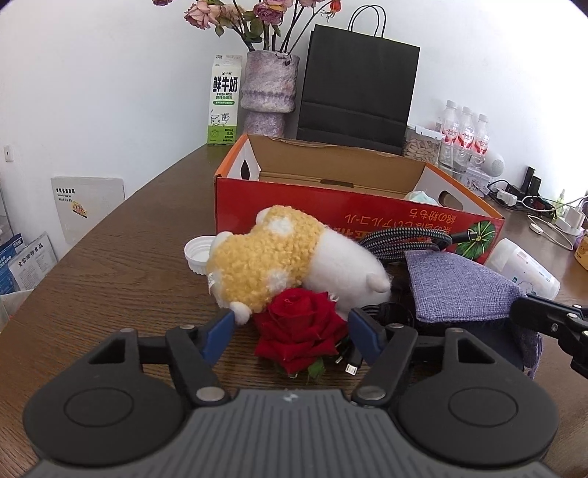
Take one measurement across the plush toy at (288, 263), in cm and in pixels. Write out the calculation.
Real size: about 12.3 cm
Edges: (206, 267), (377, 259)
Apparent size = sqrt((377 - 206)^2 + (267 - 259)^2) = 171 px
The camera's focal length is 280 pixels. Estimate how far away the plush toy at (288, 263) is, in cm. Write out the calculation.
Depth = focal length * real size / apparent size = 280 * 12.3 / 171 = 20.1 cm
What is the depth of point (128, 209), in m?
0.314
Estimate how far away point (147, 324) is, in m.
0.175
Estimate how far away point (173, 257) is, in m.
0.246
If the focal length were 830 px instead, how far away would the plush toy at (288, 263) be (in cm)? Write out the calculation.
Depth = focal length * real size / apparent size = 830 * 12.3 / 171 = 59.7 cm
